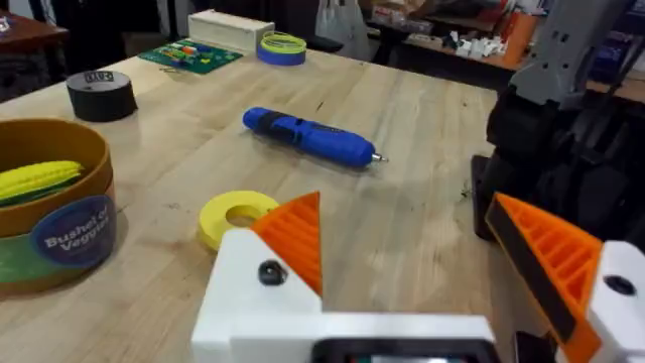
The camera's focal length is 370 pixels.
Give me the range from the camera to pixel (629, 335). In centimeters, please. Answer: 11.9 cm
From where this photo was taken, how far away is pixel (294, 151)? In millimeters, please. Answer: 541 mm
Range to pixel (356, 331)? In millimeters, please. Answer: 97 mm
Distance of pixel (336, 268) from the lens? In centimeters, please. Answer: 36.8 cm
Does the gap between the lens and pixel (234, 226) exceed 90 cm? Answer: no
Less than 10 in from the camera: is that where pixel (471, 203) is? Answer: no
